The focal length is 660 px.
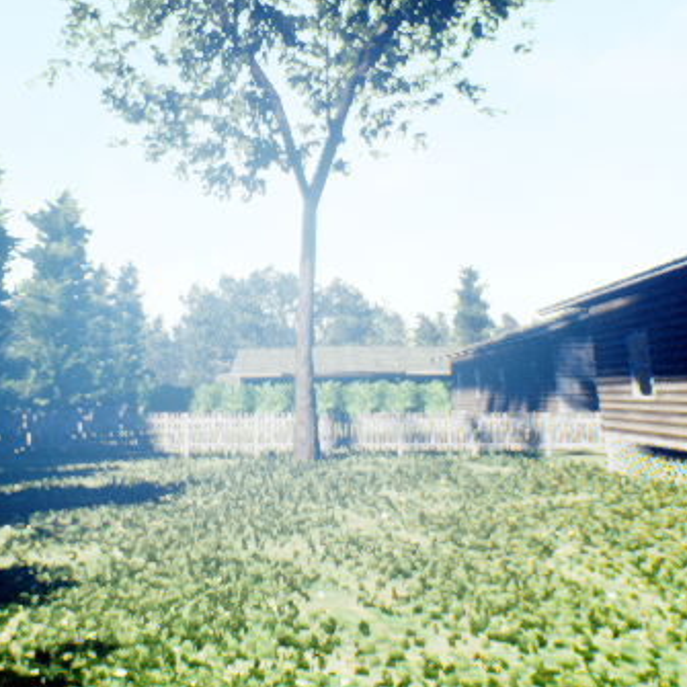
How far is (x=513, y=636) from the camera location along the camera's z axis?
20.8ft

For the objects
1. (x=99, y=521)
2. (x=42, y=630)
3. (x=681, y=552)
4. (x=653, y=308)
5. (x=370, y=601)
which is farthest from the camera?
(x=653, y=308)

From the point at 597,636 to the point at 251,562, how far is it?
157 inches

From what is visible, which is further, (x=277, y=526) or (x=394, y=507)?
(x=394, y=507)

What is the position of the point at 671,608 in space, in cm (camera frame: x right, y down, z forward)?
(311, 249, 736)

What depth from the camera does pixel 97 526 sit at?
10745 millimetres

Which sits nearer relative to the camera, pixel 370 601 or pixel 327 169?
pixel 370 601

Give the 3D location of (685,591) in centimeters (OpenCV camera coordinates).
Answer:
(349, 249, 789)

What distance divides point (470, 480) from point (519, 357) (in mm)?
16840

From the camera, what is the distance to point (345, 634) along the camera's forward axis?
21.1 feet

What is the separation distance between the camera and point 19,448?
23054mm

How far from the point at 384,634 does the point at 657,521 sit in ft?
21.9

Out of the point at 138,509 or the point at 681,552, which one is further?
the point at 138,509

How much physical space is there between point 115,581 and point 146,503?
5260 mm

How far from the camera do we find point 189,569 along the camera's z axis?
815 cm

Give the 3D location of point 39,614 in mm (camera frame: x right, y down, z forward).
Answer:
(-2928, 2532, 6369)

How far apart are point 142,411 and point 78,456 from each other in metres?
26.4

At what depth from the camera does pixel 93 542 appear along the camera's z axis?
949cm

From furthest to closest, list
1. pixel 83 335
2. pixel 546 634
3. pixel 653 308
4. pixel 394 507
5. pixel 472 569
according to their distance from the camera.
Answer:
pixel 83 335 > pixel 653 308 > pixel 394 507 > pixel 472 569 > pixel 546 634

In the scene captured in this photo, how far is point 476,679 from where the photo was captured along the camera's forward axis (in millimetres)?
5493

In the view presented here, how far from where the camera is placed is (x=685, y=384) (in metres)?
15.2

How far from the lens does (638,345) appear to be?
64.4 ft

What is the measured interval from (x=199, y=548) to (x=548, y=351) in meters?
21.8
